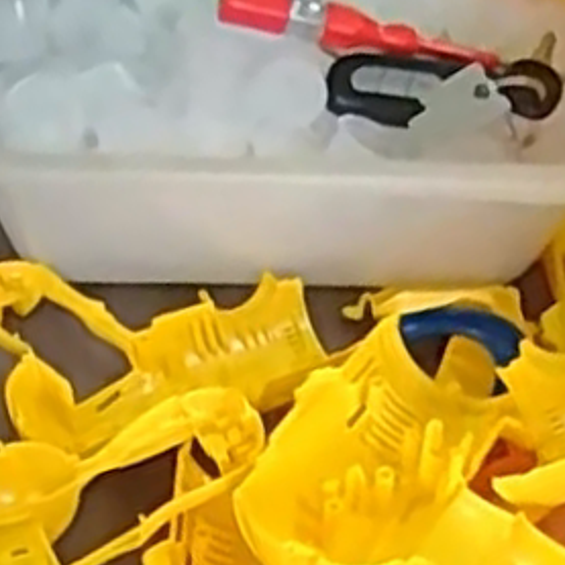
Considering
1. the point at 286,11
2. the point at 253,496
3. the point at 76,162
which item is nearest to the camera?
the point at 253,496

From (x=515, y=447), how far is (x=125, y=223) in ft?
0.56

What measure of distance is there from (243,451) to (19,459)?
3.12 inches

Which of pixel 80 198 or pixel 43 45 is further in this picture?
pixel 43 45

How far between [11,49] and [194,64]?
90mm

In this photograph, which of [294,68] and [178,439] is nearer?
[178,439]

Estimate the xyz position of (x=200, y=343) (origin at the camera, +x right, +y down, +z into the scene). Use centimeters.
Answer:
(-3.2, 2.4, 51.3)

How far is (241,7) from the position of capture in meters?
0.51

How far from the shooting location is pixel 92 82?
1.673 ft

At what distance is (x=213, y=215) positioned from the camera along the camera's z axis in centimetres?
50.5

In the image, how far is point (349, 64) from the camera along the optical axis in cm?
52.0

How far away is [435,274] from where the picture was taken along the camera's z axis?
54.8 centimetres

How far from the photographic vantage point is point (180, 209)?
49.9 centimetres

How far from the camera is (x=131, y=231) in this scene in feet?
1.70

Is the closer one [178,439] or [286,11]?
[178,439]

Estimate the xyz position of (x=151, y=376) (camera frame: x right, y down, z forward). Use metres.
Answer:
(-0.051, 0.036, 0.506)

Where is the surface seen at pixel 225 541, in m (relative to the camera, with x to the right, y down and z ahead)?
(-0.019, 0.087, 0.441)

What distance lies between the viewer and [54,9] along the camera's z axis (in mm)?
578

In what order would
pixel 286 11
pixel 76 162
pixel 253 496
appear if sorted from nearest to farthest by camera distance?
pixel 253 496
pixel 76 162
pixel 286 11

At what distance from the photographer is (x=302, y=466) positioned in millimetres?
432

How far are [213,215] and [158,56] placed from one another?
85mm

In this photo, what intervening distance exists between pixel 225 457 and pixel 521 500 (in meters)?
0.10

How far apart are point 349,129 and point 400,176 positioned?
3.0cm
